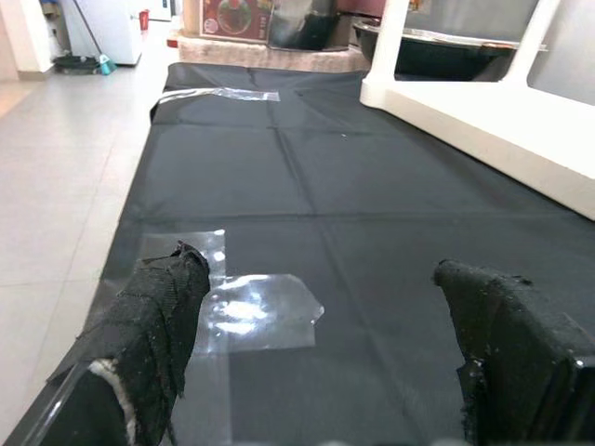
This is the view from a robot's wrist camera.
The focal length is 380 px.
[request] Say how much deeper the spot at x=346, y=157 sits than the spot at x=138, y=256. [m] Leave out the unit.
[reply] 0.162
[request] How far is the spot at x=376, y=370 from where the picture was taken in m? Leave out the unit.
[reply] 0.187
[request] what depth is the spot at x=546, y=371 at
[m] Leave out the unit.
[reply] 0.063
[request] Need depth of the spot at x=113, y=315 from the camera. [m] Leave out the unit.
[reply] 0.068
